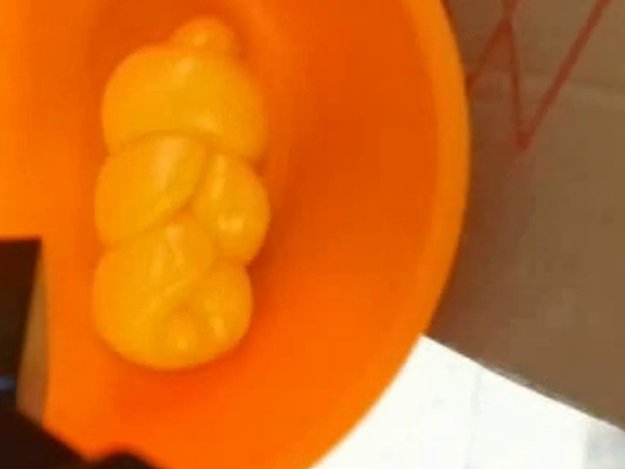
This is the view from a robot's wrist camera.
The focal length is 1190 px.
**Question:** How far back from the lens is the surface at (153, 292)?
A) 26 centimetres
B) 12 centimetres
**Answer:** A) 26 centimetres

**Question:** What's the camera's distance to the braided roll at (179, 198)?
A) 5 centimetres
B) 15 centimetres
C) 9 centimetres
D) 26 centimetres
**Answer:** D) 26 centimetres

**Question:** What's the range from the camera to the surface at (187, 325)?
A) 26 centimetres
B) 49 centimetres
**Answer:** A) 26 centimetres

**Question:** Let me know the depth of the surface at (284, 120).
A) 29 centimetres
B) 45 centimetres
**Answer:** A) 29 centimetres

